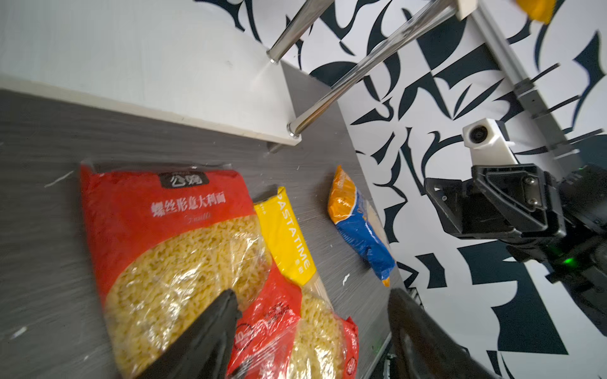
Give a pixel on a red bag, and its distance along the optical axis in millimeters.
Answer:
(157, 213), 206 millimeters

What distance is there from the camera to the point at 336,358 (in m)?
0.294

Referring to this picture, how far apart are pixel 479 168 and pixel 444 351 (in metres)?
0.196

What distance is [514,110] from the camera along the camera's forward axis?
0.548 meters

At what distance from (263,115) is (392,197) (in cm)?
57.0

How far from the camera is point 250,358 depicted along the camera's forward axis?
219mm

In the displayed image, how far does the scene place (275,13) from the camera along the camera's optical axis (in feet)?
1.701

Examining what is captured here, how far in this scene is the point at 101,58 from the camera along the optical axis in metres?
0.202

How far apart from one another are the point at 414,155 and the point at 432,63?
10.68 inches

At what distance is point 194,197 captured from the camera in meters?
0.239

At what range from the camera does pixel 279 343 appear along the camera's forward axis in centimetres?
24.3

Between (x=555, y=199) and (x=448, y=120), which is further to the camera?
(x=448, y=120)

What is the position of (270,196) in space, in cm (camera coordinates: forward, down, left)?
(38.7, 2.5, 7.0)

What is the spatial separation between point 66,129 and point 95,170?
4.6 cm

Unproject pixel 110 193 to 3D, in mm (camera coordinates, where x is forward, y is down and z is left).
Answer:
(191, 9, 180)

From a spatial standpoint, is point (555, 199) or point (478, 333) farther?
point (478, 333)

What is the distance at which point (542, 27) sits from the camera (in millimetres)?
509

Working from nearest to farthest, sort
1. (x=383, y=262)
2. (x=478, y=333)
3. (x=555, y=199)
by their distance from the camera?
(x=555, y=199)
(x=383, y=262)
(x=478, y=333)
